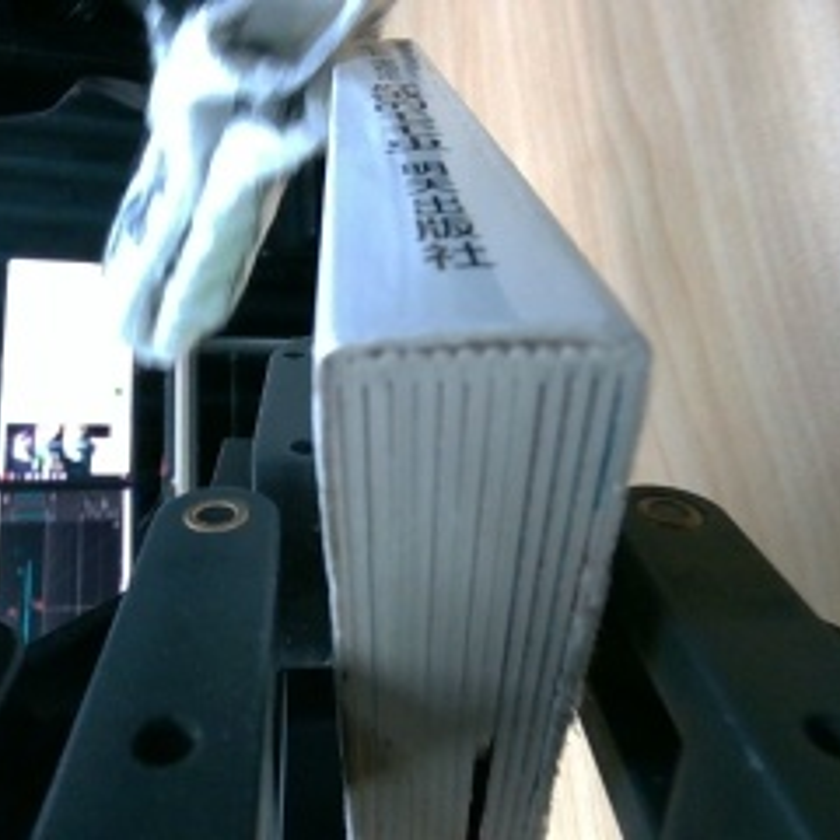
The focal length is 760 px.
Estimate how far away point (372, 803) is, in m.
0.077
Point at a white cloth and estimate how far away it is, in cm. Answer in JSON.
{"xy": [243, 50], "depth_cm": 14.7}
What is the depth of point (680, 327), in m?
0.231
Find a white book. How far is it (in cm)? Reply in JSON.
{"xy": [481, 351], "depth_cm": 5.3}
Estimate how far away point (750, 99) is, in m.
0.204
